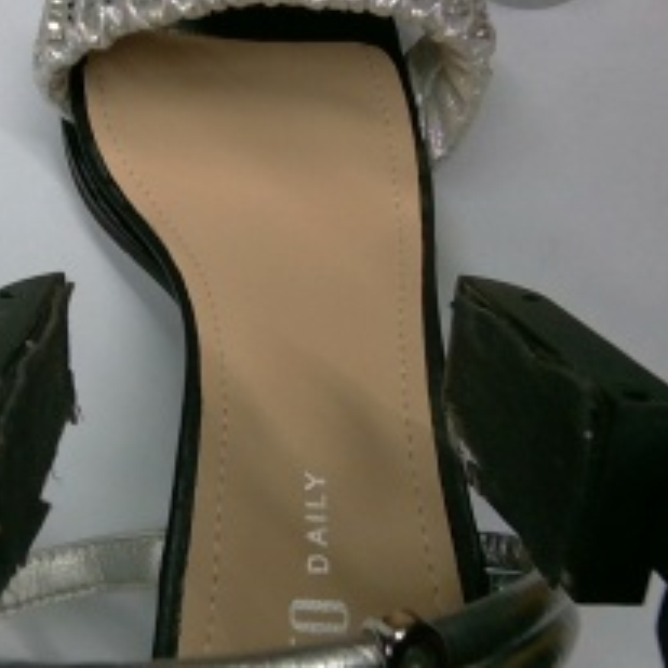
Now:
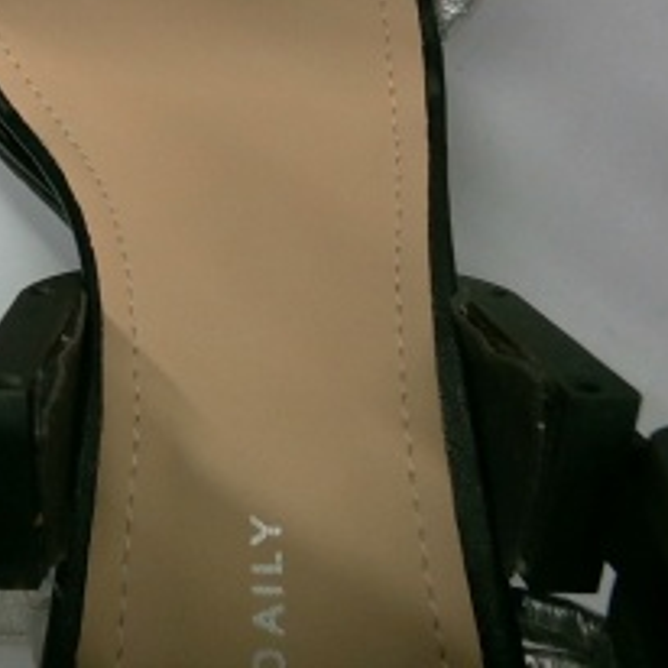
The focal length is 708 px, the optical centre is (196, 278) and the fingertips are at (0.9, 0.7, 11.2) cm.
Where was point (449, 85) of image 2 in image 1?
[437, 204]
